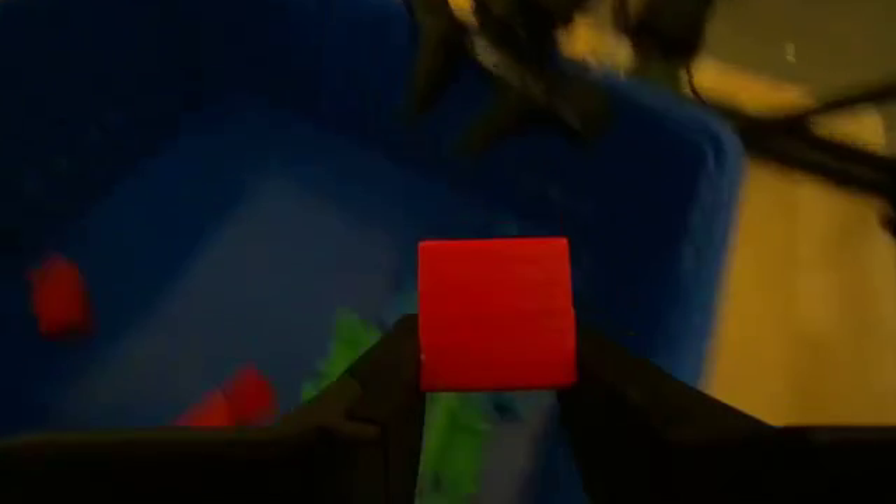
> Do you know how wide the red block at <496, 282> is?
approx. 0.029 m
